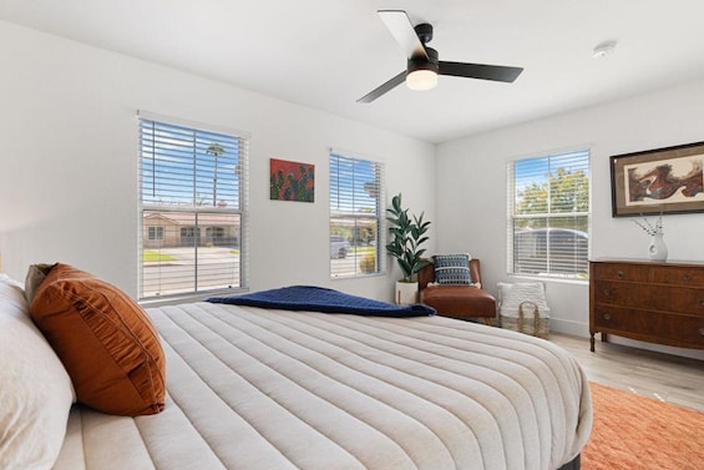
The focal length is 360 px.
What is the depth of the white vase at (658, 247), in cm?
327.8
